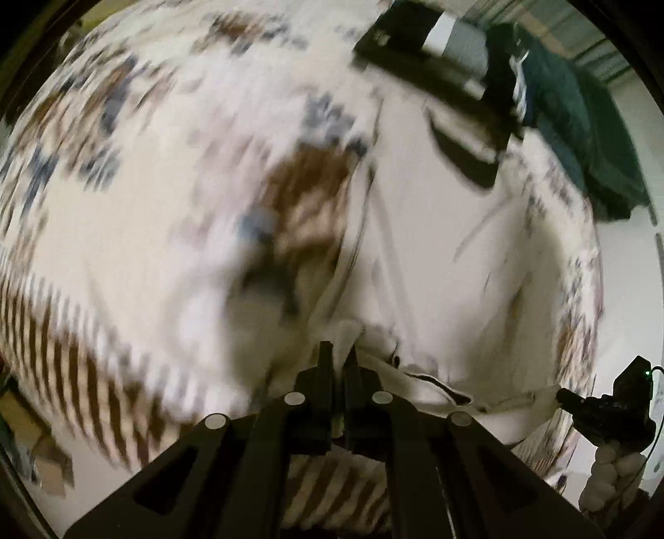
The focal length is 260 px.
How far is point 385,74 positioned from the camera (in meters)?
0.286

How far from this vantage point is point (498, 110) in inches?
10.25

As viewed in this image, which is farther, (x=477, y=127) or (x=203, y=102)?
(x=477, y=127)

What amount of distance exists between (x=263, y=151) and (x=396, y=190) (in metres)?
0.148

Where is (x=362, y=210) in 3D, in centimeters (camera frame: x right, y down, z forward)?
(2.6, -7.0, 24.5)

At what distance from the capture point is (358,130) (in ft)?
0.862

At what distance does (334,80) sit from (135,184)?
0.280 metres

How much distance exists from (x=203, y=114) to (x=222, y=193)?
11.0cm

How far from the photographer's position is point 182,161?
0.189 m

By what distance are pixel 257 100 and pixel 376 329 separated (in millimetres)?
281

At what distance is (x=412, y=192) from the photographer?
0.271 meters

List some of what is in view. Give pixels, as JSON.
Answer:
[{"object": "dark green cloth", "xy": [581, 137]}, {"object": "brown-striped ribbed hem", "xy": [103, 387]}]

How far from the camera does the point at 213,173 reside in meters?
0.199

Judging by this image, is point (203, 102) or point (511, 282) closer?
point (203, 102)

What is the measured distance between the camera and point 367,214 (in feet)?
0.807

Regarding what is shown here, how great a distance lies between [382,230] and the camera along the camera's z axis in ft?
0.816

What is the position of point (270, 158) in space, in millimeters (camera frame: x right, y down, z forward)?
(-64, -119, 221)
